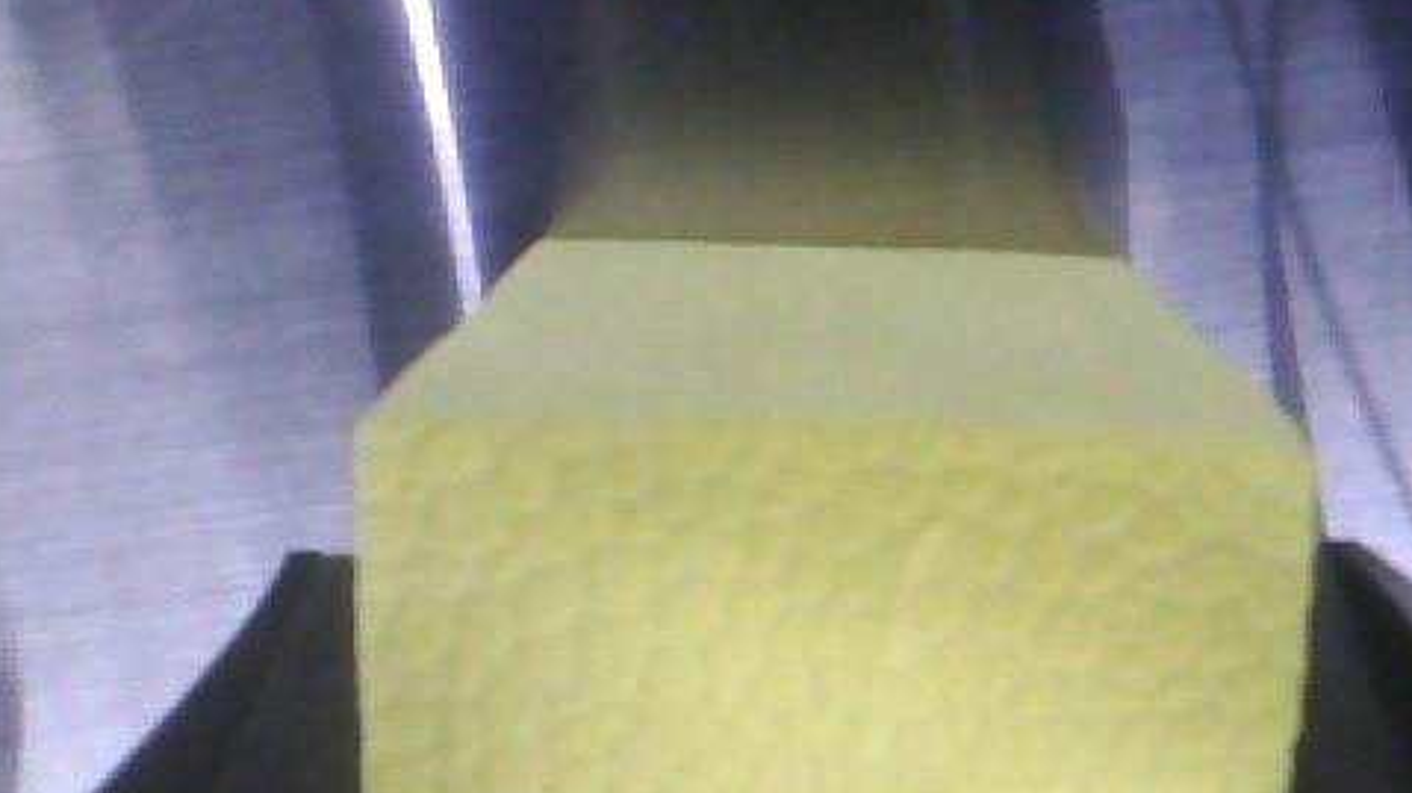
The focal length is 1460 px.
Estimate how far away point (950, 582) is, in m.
0.09
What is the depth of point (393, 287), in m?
0.14
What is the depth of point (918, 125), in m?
0.14
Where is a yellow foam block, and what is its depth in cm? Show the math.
Pixel: (835, 602)
Edges: (361, 624), (1301, 624)
Size in pixels = 1301 - 361 = 940 px
Real size ≈ 5.6 cm
Distance from the camera = focal length * real size / size in pixels = 1460 * 5.6 / 940 = 8.7 cm
